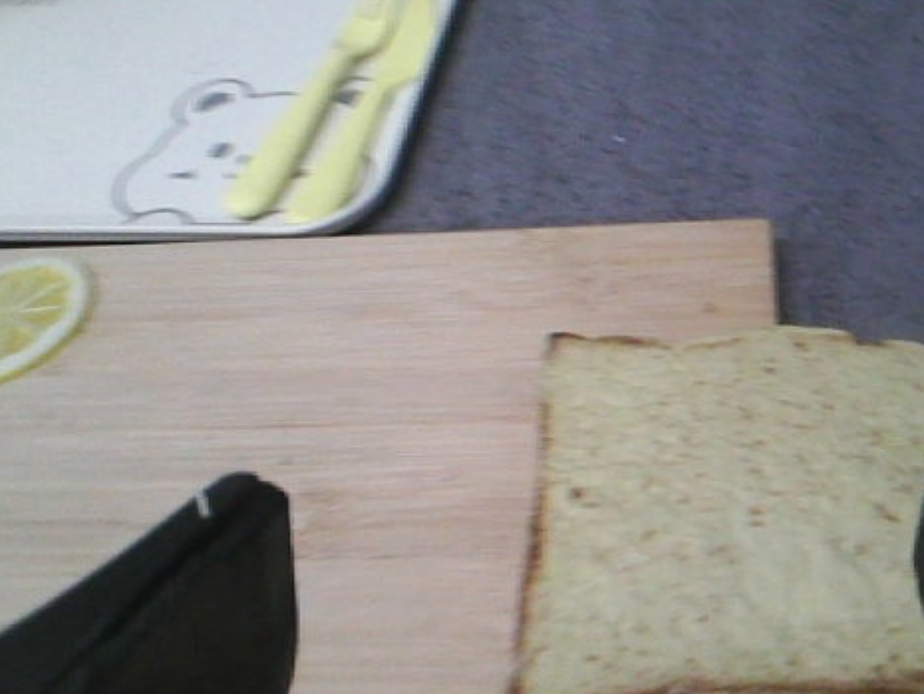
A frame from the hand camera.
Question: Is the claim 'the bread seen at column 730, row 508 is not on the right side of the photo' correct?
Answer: no

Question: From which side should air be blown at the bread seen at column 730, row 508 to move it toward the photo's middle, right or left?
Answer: right

